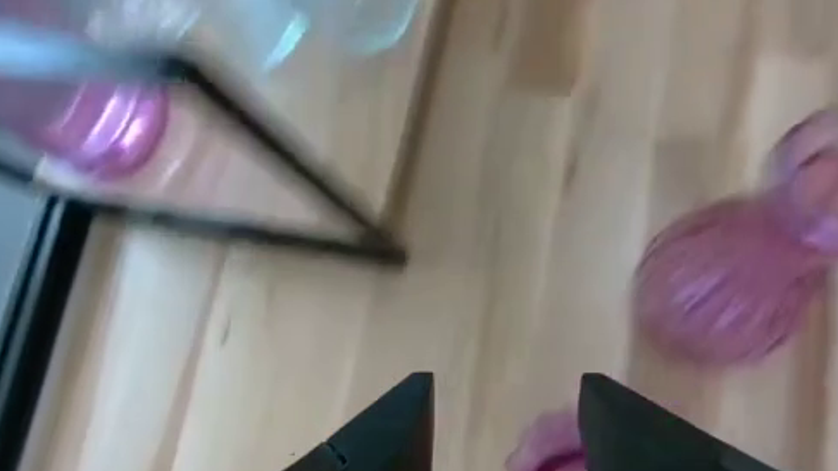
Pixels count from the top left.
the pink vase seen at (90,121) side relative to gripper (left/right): left
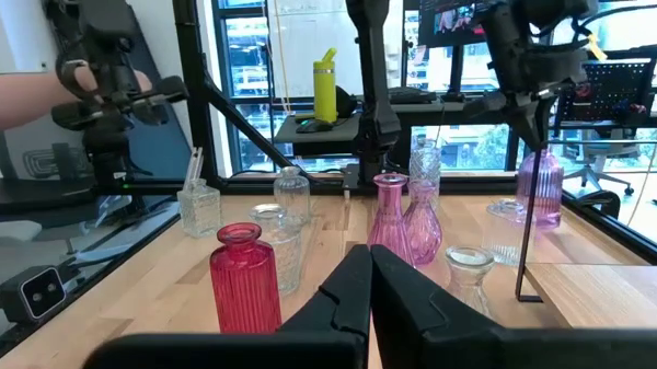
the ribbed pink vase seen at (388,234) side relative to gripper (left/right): right
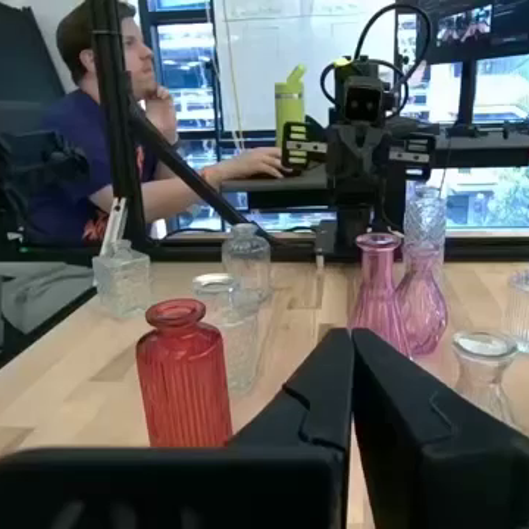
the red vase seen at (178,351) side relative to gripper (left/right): left
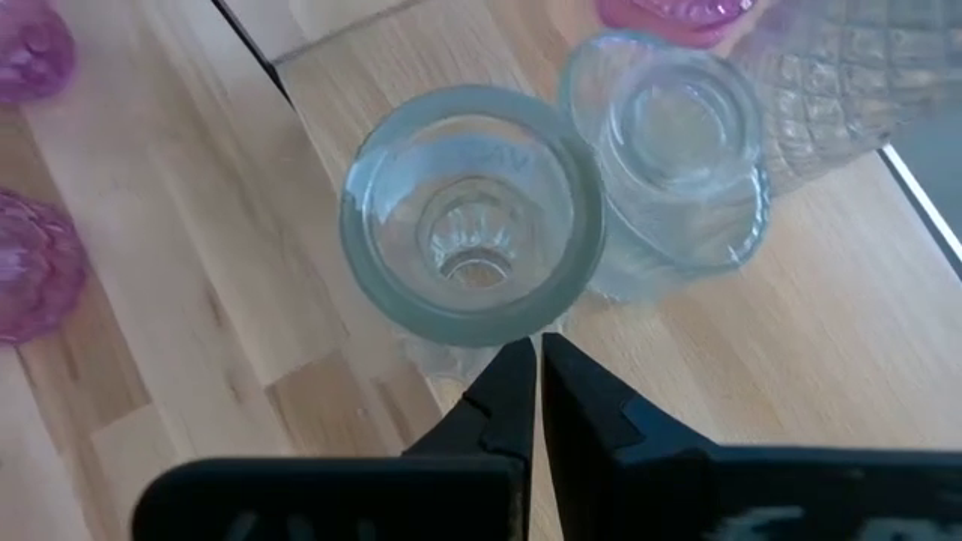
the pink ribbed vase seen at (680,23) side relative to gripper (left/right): right
